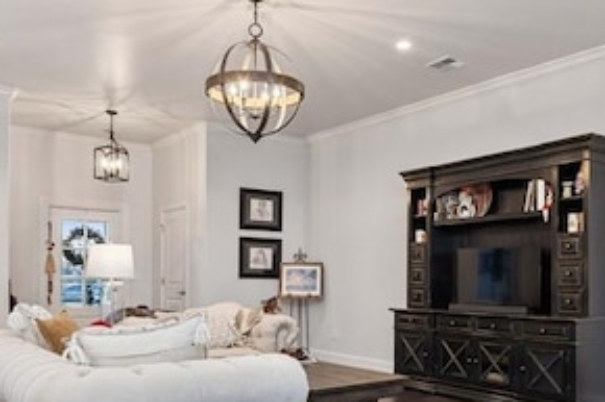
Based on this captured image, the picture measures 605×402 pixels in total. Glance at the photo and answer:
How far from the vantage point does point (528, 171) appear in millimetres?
5263

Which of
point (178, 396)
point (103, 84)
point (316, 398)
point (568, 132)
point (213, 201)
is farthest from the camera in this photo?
point (213, 201)

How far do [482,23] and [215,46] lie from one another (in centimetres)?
211

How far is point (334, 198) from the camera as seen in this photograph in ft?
26.4

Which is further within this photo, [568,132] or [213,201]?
[213,201]

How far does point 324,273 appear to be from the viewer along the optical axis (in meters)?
8.05

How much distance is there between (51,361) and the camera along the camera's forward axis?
2650 mm

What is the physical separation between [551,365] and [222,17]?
11.8 ft

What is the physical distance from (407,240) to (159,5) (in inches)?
128

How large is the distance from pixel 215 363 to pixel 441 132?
4707mm

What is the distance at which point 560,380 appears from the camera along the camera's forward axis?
464cm

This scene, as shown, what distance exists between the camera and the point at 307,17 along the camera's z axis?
4.75 m

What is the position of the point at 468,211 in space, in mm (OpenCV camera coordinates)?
(1581, 111, 5955)

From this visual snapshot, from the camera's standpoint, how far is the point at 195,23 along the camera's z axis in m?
4.95

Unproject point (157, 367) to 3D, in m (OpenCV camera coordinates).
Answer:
(-0.56, 0.65, 2.47)

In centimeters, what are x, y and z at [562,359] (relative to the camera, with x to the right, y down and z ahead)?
(200, 122, 466)

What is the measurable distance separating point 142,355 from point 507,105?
14.7 feet

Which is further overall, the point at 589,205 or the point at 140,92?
the point at 140,92

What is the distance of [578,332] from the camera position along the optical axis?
463 centimetres

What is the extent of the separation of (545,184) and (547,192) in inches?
3.0

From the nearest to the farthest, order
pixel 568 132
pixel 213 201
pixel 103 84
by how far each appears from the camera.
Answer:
pixel 568 132, pixel 103 84, pixel 213 201

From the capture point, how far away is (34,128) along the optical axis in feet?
27.2

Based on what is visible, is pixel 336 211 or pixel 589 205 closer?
pixel 589 205
